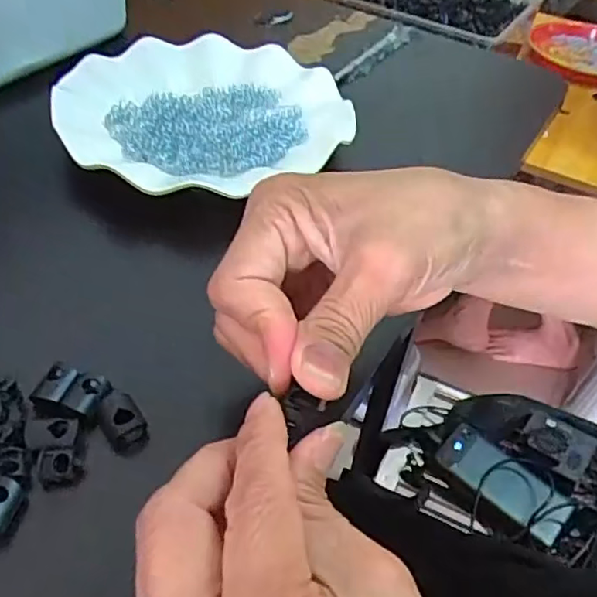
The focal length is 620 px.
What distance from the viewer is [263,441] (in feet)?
0.59

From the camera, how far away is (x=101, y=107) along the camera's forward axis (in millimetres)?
399

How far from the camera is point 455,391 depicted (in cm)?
81.2

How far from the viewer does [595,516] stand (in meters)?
0.66

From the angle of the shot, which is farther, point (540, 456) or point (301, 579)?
point (540, 456)

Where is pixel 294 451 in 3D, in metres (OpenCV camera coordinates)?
(-0.001, 0.047, 0.192)

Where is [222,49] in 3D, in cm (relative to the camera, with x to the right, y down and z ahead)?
(-5.6, -18.2, 45.6)

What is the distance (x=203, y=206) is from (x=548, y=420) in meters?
0.56

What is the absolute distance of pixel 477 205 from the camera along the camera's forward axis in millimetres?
234

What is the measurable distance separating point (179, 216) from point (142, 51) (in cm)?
16.7

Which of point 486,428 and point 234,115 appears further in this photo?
point 486,428

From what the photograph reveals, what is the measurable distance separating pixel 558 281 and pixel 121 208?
9.15 inches

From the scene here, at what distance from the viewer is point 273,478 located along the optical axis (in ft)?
0.55

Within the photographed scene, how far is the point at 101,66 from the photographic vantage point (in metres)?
0.42

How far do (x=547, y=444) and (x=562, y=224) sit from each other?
502mm

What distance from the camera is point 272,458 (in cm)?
17.4

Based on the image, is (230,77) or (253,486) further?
(230,77)

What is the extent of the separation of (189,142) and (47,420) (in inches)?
7.82

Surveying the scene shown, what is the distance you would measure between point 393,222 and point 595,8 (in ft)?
6.35

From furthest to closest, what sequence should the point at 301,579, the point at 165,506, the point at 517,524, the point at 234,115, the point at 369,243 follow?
1. the point at 517,524
2. the point at 234,115
3. the point at 369,243
4. the point at 165,506
5. the point at 301,579

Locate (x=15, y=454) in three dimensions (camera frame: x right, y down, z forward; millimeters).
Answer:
(-109, 60, 239)

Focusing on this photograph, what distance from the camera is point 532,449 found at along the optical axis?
2.304 feet

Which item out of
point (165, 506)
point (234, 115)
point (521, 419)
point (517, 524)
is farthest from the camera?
point (521, 419)
